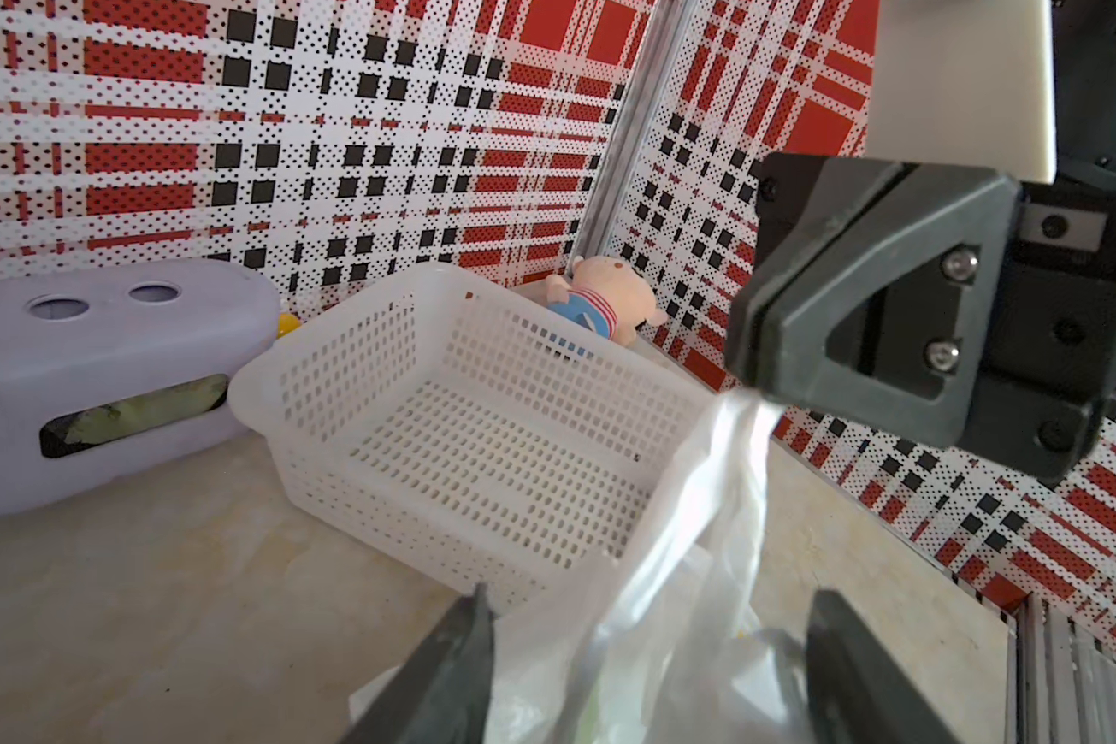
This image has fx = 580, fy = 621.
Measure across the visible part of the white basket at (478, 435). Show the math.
True size ≈ 24.7 cm
Opposite edges: (388, 553), (516, 295)
Size in pixels = √((516 − 388)² + (553 − 295)²) = 288 px
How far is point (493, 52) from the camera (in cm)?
62.5
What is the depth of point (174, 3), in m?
0.394
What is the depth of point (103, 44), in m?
0.378
